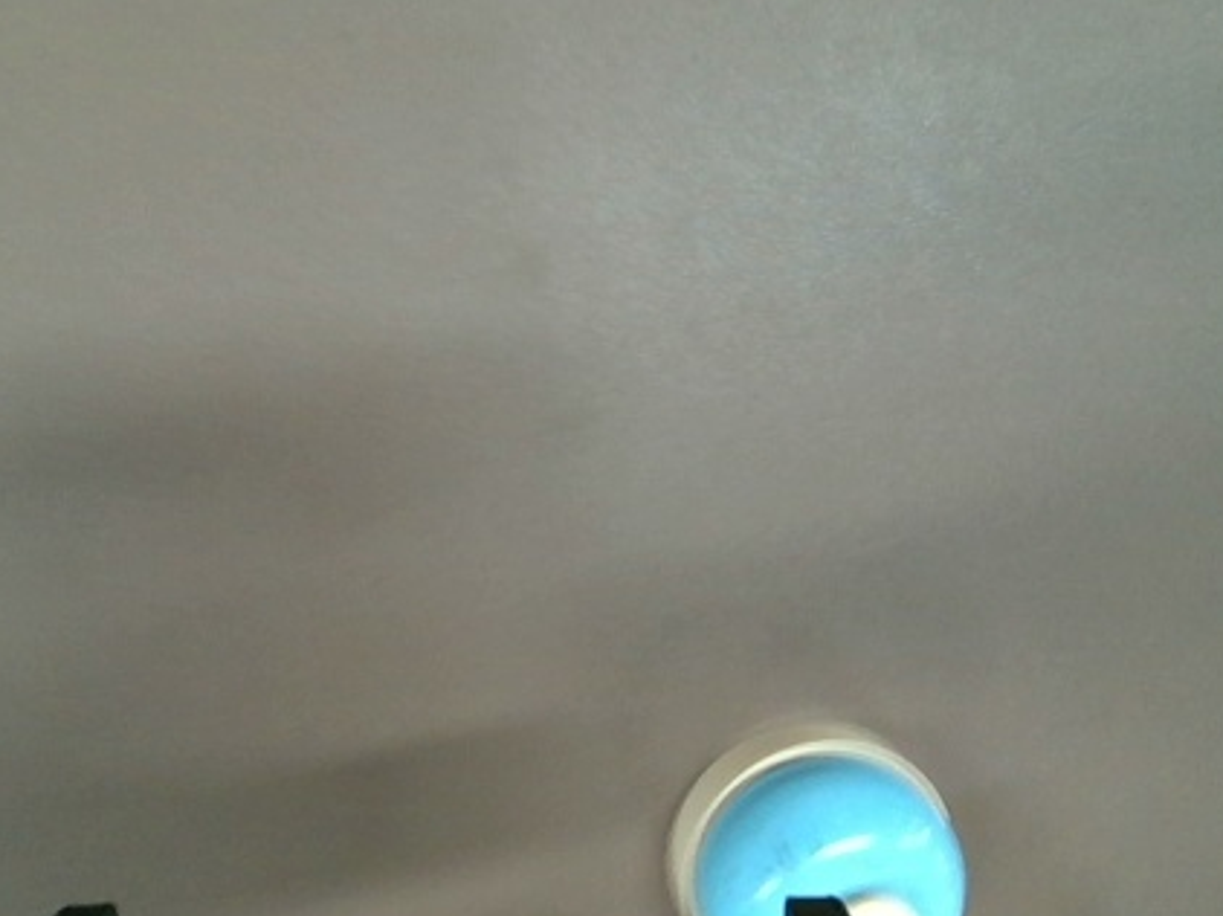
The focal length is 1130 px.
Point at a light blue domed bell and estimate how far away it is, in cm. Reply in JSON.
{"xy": [807, 810], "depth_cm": 23.8}
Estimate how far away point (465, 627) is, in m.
0.253
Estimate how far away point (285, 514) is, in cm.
24.6
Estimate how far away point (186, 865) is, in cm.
25.8
